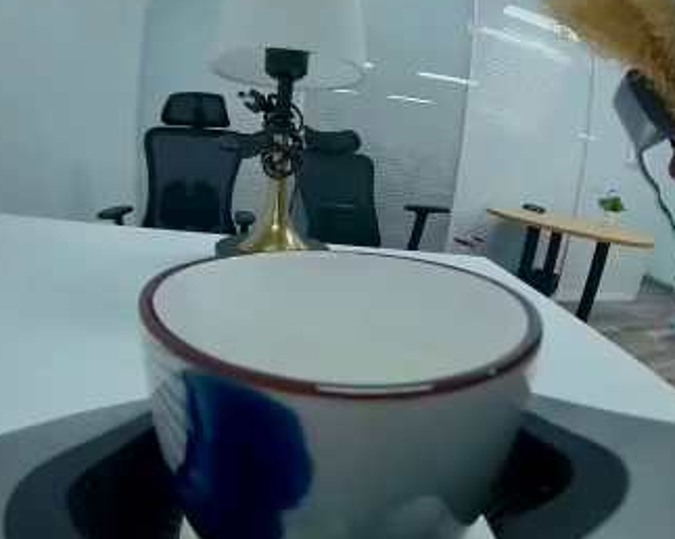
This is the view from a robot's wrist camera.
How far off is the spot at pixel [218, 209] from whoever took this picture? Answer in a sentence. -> From where the picture was taken, the spot at pixel [218, 209] is about 5.2 ft away.
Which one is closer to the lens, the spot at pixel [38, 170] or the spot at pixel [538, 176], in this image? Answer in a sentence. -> Comparing how far the spot at pixel [38, 170] and the spot at pixel [538, 176] are from the camera, the nearer is the spot at pixel [38, 170].
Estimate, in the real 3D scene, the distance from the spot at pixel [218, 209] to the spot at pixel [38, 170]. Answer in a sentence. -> The estimated distance from the spot at pixel [38, 170] to the spot at pixel [218, 209] is 3.5 ft.
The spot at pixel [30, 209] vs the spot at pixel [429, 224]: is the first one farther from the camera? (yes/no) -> no
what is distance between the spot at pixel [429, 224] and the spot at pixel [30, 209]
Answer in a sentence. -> distance from the spot at pixel [429, 224] to the spot at pixel [30, 209] is roughly 8.1 ft
